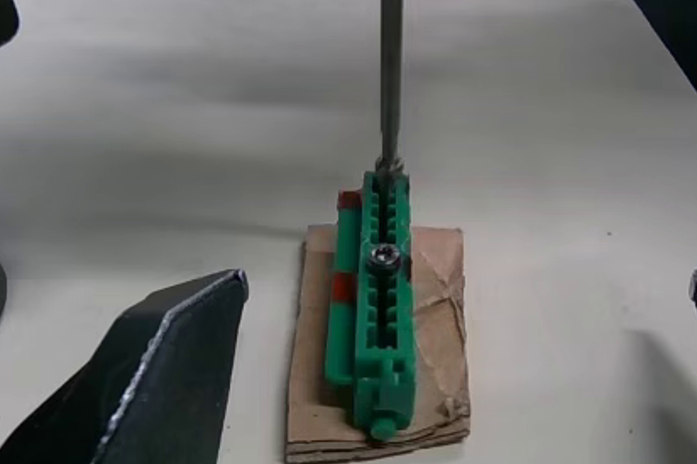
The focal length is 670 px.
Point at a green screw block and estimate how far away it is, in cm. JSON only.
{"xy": [373, 332], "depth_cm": 9.5}
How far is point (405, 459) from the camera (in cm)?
10.0
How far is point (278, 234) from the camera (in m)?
0.136
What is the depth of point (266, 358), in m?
0.113
